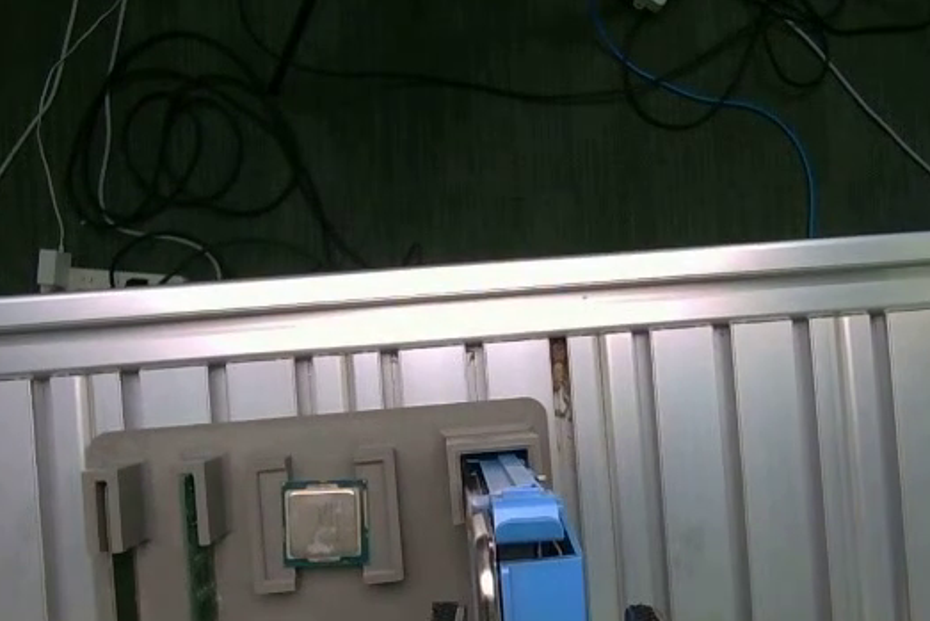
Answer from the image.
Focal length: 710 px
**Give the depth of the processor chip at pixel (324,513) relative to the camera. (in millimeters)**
306

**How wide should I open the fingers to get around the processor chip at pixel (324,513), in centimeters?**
3.5

